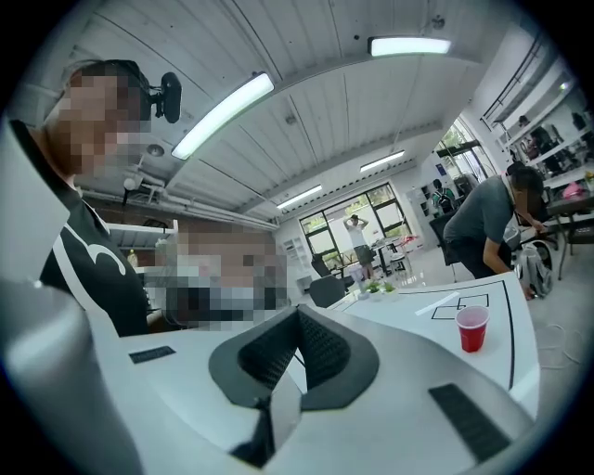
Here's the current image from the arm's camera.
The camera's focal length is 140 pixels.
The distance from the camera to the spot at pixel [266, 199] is 317.9 centimeters.
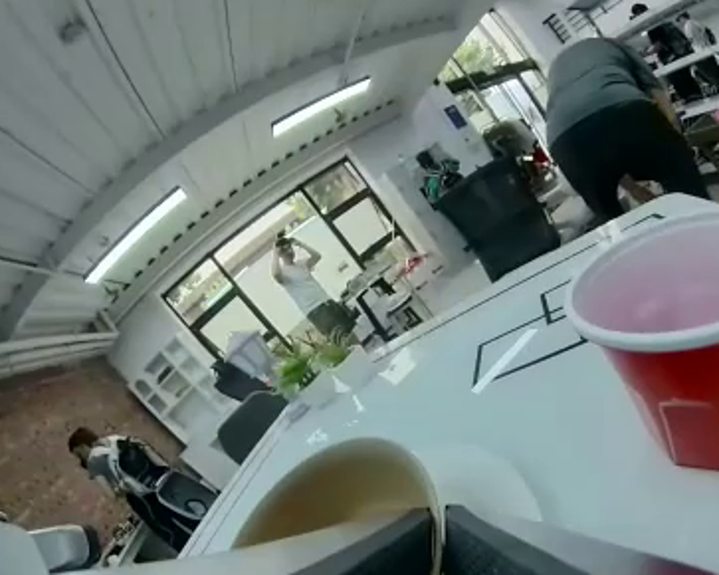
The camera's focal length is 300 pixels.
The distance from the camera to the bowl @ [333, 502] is 13.8 centimeters.
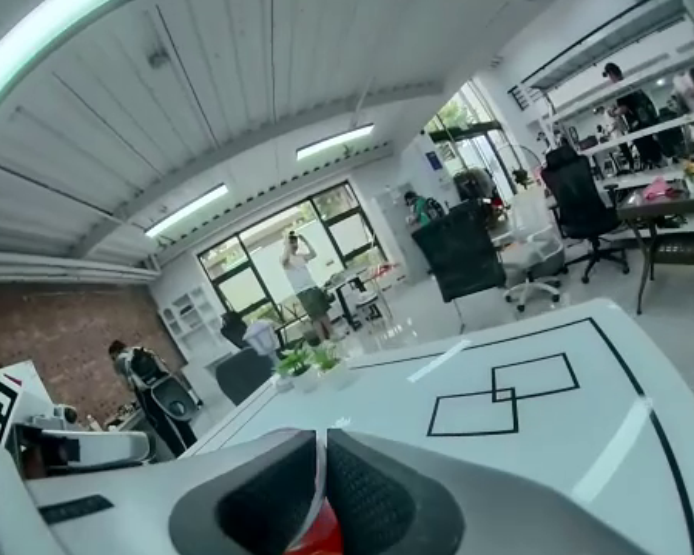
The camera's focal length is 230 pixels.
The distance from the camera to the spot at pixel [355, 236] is 440.2 centimeters.
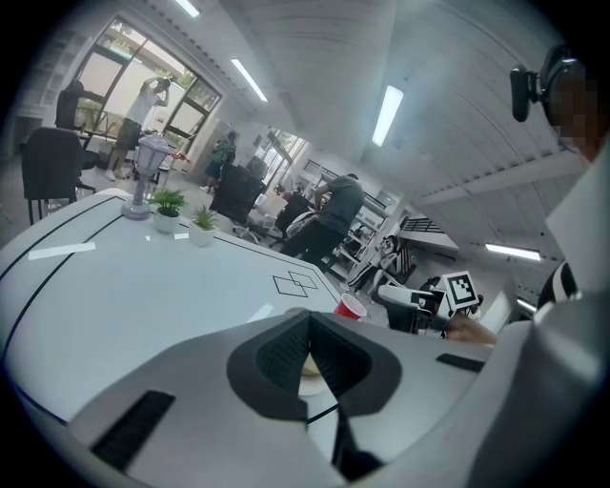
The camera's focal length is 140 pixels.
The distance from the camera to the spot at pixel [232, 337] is 6.8 centimeters.
